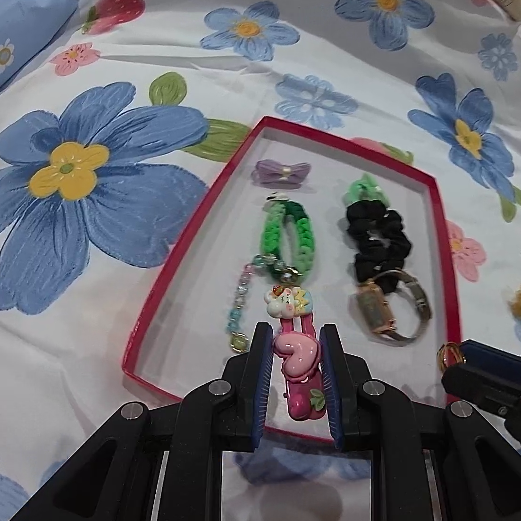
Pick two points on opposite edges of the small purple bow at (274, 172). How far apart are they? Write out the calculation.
True span ≈ 5.1 cm
Opposite edges: (253, 170), (306, 175)
Apparent span = sqrt((306 - 253)^2 + (175 - 170)^2) = 53 px
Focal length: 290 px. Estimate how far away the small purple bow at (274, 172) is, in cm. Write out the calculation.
Distance from the camera = focal length * true span / apparent span = 290 * 5.1 / 53 = 27.9 cm
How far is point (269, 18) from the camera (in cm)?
33.6
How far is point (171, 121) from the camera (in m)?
0.26
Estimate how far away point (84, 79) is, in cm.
24.8
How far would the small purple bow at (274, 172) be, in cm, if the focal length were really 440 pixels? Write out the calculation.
Distance from the camera = focal length * true span / apparent span = 440 * 5.1 / 53 = 42.3 cm
